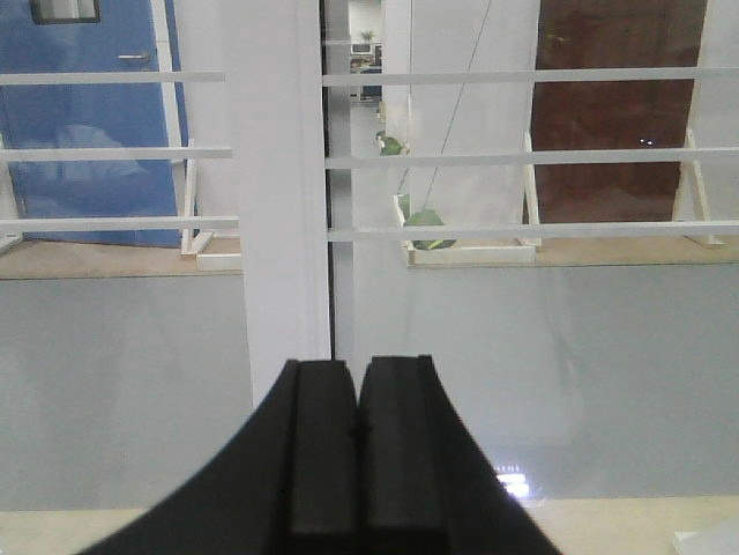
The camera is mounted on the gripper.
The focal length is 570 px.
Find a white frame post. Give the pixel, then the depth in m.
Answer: (283, 208), 0.504 m
